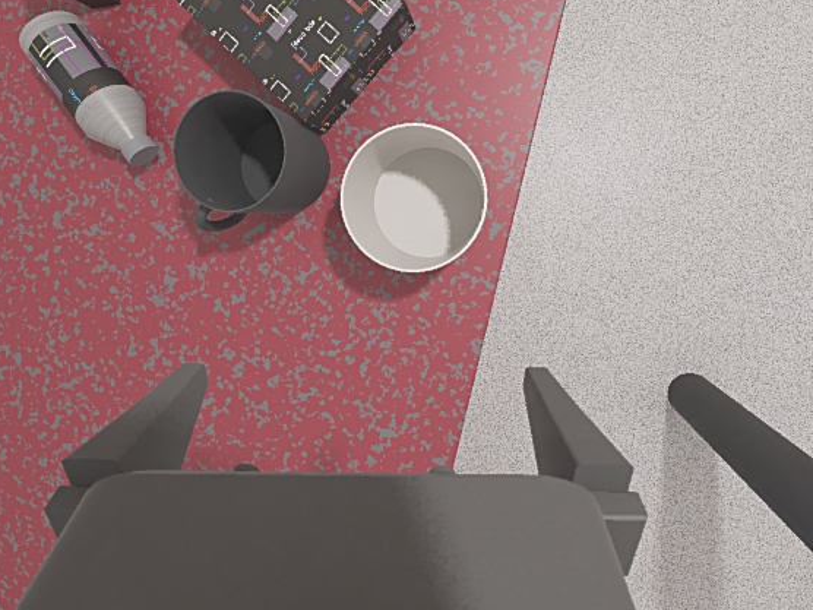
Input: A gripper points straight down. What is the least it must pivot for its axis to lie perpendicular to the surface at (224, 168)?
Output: ~89 deg
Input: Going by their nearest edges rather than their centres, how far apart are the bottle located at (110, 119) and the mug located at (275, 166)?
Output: ~7 centimetres
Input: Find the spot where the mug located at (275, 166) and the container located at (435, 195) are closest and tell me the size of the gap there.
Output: ~4 centimetres
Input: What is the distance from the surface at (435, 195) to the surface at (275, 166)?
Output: ~16 centimetres
